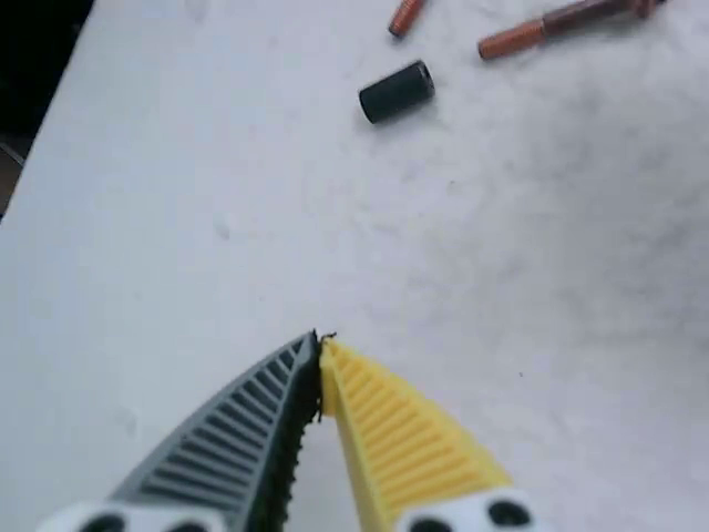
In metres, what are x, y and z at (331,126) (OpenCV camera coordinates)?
(-0.013, -0.078, 0.275)

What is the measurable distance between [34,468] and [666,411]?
1.394 ft

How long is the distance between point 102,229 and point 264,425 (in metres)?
0.324

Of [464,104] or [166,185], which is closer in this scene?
[464,104]

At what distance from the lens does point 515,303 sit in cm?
22.1

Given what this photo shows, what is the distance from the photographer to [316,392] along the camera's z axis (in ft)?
0.400

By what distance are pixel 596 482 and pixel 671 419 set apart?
0.038 meters

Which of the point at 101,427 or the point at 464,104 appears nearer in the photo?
the point at 464,104

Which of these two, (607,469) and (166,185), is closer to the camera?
(607,469)

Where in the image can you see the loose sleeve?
(396,92)

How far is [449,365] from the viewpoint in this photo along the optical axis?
0.233 m

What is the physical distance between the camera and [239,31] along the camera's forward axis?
0.313 meters

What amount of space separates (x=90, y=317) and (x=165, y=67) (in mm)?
186

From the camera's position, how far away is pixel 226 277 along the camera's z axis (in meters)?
0.305

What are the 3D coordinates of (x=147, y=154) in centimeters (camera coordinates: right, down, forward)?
(-14.4, -7.9, 34.8)

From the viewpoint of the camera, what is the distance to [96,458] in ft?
1.148

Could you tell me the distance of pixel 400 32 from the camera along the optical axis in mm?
250

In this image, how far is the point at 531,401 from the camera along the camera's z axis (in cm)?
21.5
